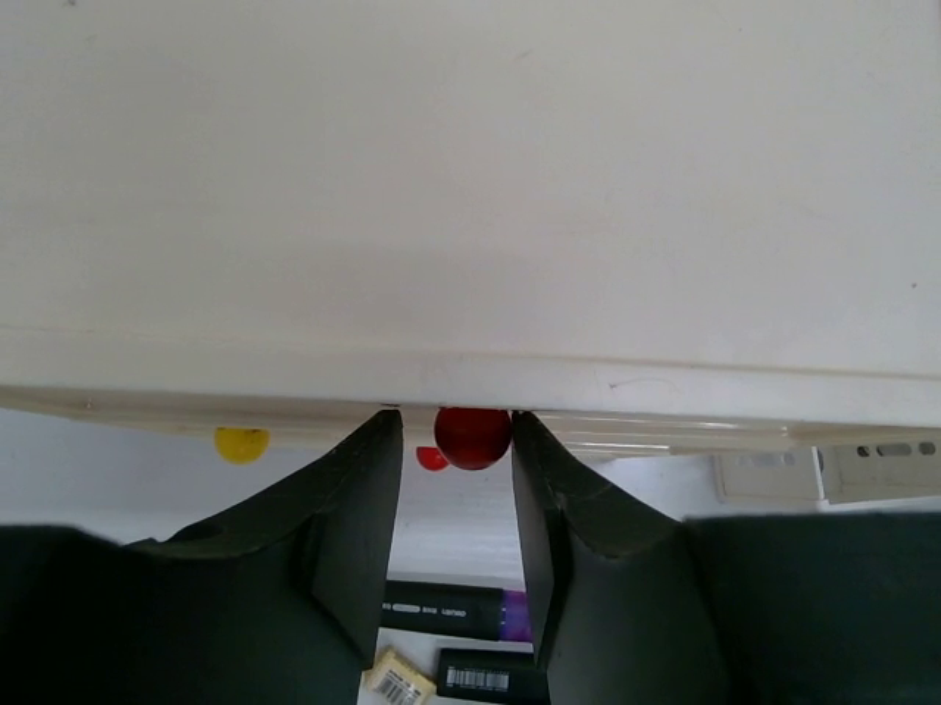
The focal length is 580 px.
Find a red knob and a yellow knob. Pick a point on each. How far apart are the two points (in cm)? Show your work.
Red knob: at (472, 436), depth ≈ 13.7 cm
Yellow knob: at (241, 442), depth ≈ 20.6 cm
Gap across the image ≈ 8.4 cm
Depth gap = 20.6 − 13.7 = 6.9 cm
Distance = √(gap across the image² + depth gap²) = √(8.4² + 6.9²) = 10.9 cm
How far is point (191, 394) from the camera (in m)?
0.10
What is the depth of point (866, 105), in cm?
12.4
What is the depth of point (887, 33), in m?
0.13
